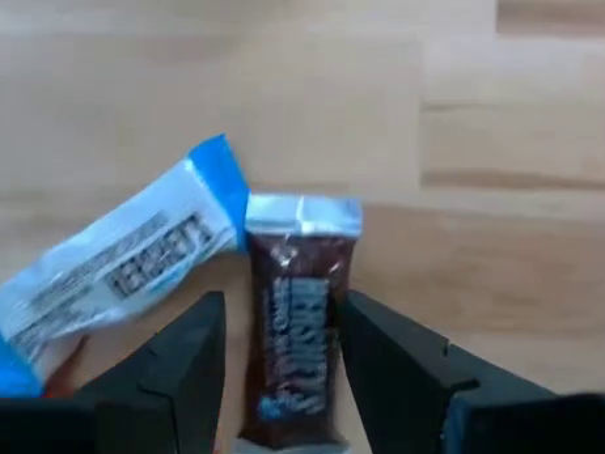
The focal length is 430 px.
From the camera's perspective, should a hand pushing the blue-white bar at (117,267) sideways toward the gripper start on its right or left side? left
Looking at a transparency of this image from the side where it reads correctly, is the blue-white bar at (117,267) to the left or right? left
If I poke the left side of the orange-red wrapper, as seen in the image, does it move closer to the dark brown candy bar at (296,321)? yes
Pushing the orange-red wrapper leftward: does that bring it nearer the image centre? no
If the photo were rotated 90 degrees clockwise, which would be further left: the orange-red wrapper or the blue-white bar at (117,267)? the orange-red wrapper
